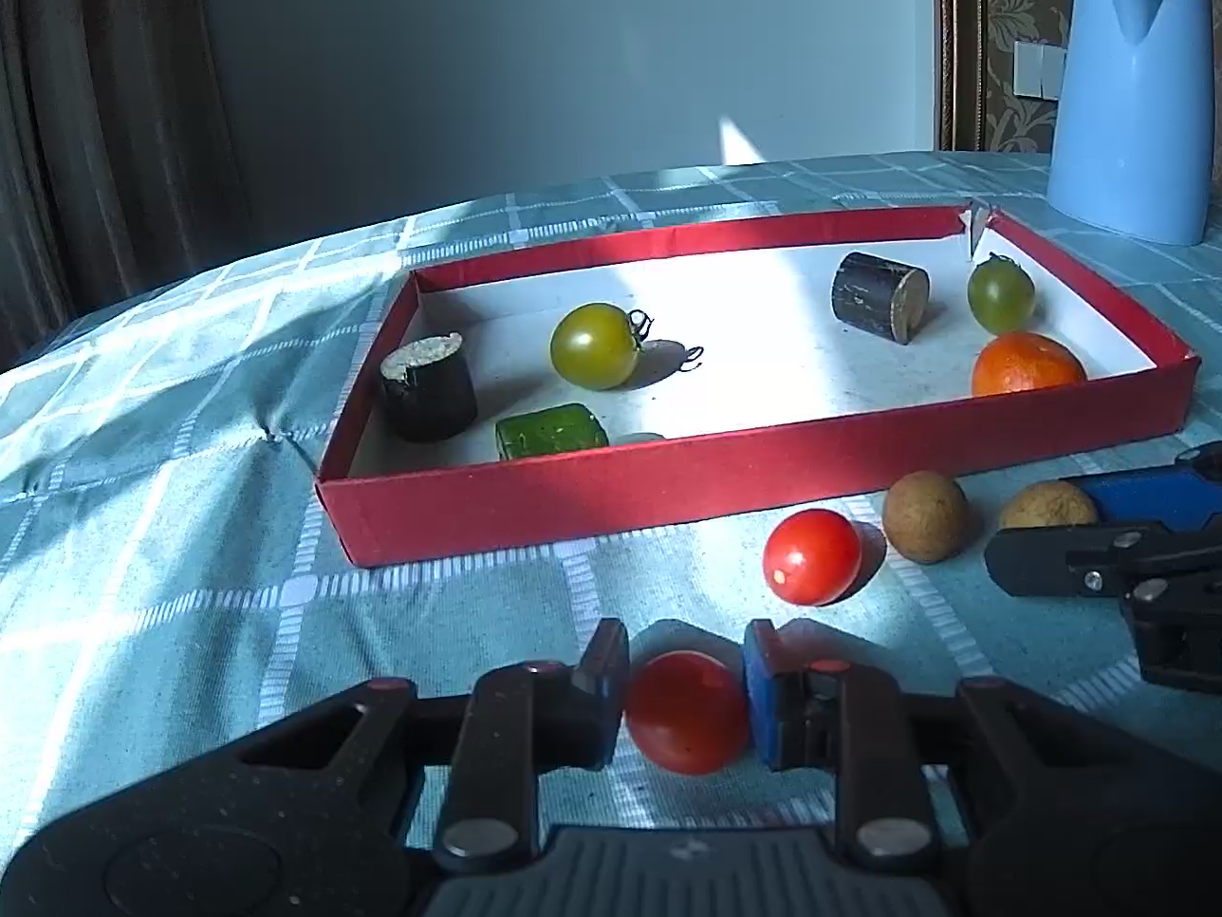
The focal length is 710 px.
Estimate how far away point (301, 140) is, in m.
1.009
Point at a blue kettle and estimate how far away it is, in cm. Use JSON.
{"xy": [1132, 155], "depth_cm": 43.1}
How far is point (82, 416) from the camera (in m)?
0.311
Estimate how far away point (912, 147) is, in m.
1.045
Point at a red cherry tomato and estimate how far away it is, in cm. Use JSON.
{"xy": [810, 562], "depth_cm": 17.5}
